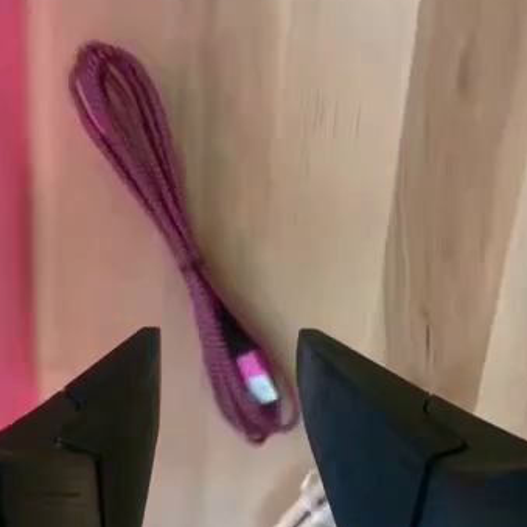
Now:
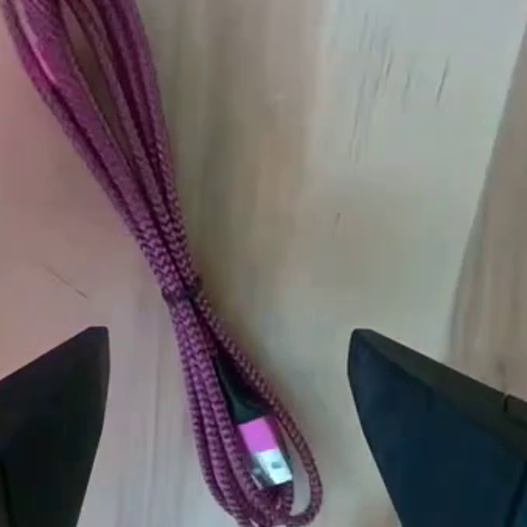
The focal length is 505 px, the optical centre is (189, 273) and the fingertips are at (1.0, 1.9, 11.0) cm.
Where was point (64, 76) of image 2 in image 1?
[109, 130]
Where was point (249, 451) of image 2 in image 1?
[245, 380]
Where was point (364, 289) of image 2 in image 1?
[319, 263]
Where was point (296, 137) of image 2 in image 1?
[264, 159]
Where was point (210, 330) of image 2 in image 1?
[213, 293]
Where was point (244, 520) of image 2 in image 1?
[247, 433]
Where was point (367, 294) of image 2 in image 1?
[321, 265]
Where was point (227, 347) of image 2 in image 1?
[225, 304]
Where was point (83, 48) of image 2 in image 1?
[120, 111]
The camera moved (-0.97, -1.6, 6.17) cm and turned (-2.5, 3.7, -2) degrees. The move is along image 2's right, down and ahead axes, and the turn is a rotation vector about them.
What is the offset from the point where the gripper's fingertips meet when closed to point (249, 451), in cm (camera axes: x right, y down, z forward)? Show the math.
In image 1: (245, 380)
Lens distortion: small
With the camera's turn undone = (245, 380) rotated by (2.5, -3.7, 2) degrees = (209, 358)
Parallax in y = 358 - 451 = -93 px
Pixels from centre = 358 - 273 = 85 px
Depth = (focal length × move down - pixels from centre × move ahead) / parallax = (505 × (-1.6) - 85 × 6.17) / (-93) = (-808 - 524.45) / (-93) = -1332.45 / (-93) = 14.3 cm
Right of the camera = (x - centre x) × depth / focal length = (249 - 189) × 14.3 / 505 = 1.7 cm
Down from the camera = (y - centre y) × depth / focal length = (451 - 273) × 14.3 / 505 = 5.0 cm
Offset = (right, down, depth) - fingertips = (1.7, 5.0, 14.3) - (1.0, 1.9, 11.0) = (0.7, 3.1, 3.3) cm
Would the fingertips close on that exact spot? no
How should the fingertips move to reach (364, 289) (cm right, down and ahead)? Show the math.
In image 1: (319, 263)
Lens distortion: small
With the camera's turn undone = (319, 263) rotated by (2.5, -3.7, 2) degrees = (286, 245)
Parallax in x = 286 - 364 = -78 px
Pixels from centre = 286 - 189 = 97 px
Depth = (focal length × move right - pixels from centre × move ahead) / parallax = (505 × (-0.97) - 97 × 6.17) / (-78) = (-489.85 - 598.49) / (-78) = -1088.34 / (-78) = 14.0 cm
Right of the camera = (x - centre x) × depth / focal length = (364 - 189) × 14.0 / 505 = 4.9 cm
Down from the camera = (y - centre y) × depth / focal length = (289 - 273) × 14.0 / 505 = 0.4 cm
Offset = (right, down, depth) - fingertips = (4.9, 0.4, 14.0) - (1.0, 1.9, 11.0) = (3.9, -1.5, 3.0) cm
Would the fingertips close on that exact spot? no
